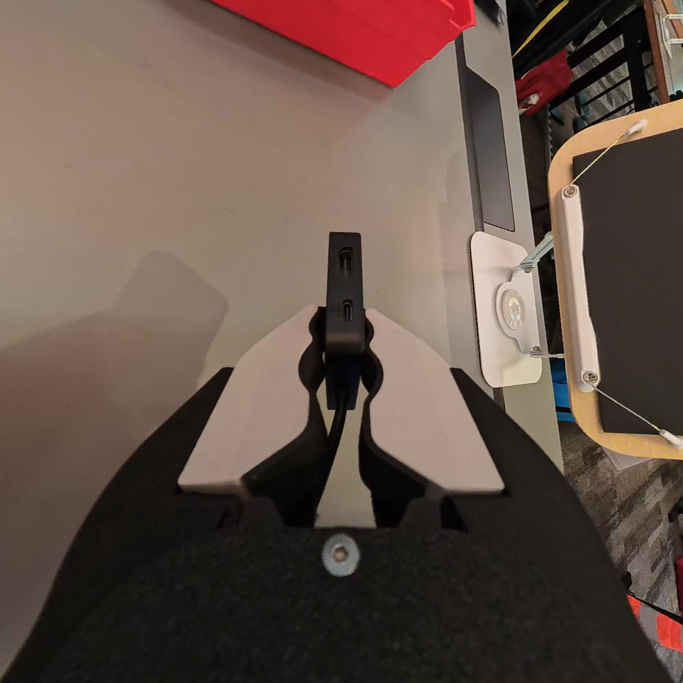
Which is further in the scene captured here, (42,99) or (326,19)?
(326,19)

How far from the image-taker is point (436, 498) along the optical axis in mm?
62

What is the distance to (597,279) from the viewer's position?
31.0cm

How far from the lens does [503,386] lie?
0.444m

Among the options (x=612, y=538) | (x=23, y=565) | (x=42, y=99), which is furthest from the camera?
(x=612, y=538)

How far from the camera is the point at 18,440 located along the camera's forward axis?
178mm

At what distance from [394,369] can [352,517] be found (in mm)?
252

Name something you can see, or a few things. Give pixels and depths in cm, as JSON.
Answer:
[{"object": "black lead", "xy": [336, 421], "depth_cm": 12.3}, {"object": "switch", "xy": [345, 289], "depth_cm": 11.2}, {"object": "wood-framed black board", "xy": [657, 289], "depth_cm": 29.1}]

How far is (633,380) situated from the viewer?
0.966 feet

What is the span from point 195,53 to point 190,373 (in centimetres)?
26.1

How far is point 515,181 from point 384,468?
63.6 cm

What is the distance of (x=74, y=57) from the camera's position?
0.210 metres

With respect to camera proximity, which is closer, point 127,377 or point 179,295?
point 127,377

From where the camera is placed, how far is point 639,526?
252.0 cm

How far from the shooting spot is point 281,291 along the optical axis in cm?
27.6

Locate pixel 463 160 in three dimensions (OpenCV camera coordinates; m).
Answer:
(0.180, -0.267, 0.457)

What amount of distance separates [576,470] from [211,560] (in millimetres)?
2609

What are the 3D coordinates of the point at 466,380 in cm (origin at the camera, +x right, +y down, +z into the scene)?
(3.6, 1.1, 9.0)
